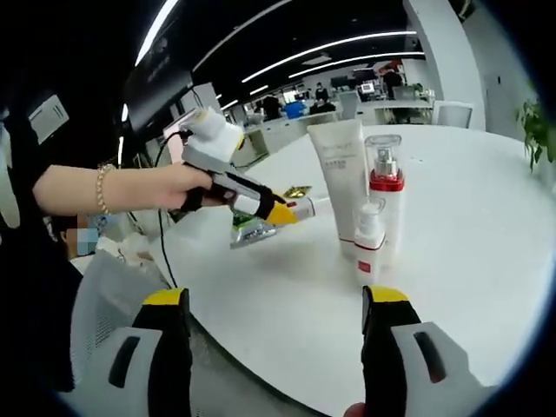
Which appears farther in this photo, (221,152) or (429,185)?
(429,185)

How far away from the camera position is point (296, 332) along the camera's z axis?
0.184 metres

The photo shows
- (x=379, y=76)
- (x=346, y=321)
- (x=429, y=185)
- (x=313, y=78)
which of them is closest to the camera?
(x=346, y=321)

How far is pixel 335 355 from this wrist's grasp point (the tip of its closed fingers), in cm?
11.6

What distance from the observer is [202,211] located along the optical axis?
60.9 cm

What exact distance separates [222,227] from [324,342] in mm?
376

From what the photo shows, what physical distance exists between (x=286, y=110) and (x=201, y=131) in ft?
9.578

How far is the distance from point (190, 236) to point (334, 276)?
409mm

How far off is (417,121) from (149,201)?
3.503 meters

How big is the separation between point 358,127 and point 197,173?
7.70 inches

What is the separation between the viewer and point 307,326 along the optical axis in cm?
18.7

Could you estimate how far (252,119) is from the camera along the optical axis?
164.95 inches

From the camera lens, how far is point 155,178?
0.196 metres

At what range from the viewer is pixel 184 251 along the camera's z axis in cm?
42.7

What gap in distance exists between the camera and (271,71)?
4.287 metres

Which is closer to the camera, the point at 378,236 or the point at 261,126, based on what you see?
the point at 378,236

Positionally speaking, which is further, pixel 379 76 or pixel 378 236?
pixel 379 76

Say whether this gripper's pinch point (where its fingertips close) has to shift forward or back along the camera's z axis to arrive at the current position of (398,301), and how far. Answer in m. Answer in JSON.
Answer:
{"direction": "back", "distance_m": 0.053}

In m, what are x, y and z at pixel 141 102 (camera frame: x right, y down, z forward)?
(-0.692, -0.548, 0.637)

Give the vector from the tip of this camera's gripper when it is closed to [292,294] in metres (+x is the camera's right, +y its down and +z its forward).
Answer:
(0.012, 0.063, 0.109)

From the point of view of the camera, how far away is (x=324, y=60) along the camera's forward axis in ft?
12.747

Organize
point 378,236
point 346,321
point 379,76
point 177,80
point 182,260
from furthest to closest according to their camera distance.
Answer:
point 379,76 > point 177,80 > point 182,260 > point 346,321 > point 378,236

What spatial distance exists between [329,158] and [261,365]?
251 mm

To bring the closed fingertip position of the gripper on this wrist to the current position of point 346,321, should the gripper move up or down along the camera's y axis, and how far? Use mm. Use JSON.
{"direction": "down", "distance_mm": 76}

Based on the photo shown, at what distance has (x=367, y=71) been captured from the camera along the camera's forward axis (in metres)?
3.440

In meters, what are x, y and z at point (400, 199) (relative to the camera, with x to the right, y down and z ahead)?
(0.127, -0.010, 0.155)

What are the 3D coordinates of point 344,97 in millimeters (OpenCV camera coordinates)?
(1282, -2076, 2795)
